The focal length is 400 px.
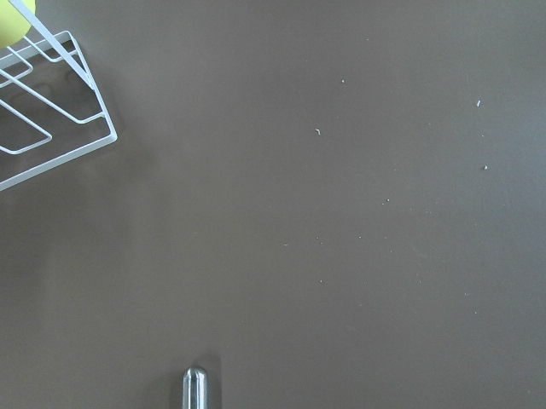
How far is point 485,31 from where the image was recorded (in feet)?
1.454

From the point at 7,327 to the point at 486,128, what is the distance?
20.69 inches

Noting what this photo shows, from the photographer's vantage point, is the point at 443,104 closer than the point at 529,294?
No

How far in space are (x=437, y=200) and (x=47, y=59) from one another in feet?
1.414

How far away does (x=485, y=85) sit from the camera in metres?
0.431

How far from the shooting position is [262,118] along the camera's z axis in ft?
1.383

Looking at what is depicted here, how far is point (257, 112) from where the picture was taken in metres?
0.423

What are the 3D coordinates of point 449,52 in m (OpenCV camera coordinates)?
(0.194, -0.171, 0.438)

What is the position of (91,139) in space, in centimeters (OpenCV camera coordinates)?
(-19.0, -7.1, 41.4)

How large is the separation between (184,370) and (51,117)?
0.966 feet

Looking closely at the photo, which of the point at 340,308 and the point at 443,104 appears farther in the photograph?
the point at 443,104

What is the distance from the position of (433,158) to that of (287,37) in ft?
0.677

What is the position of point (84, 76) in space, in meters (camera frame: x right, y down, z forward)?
(-0.192, -0.133, 0.404)

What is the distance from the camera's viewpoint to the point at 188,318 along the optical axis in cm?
38.4

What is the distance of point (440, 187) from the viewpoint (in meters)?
0.410

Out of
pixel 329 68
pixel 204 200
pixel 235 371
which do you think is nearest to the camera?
pixel 235 371

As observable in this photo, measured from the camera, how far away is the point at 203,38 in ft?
1.435

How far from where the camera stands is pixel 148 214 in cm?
40.2

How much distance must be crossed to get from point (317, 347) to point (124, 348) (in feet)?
0.604

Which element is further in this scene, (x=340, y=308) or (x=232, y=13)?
(x=232, y=13)

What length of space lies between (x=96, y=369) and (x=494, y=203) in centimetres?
42.6

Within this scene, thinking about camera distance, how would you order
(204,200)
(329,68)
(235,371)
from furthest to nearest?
1. (329,68)
2. (204,200)
3. (235,371)

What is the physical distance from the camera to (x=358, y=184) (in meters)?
0.410
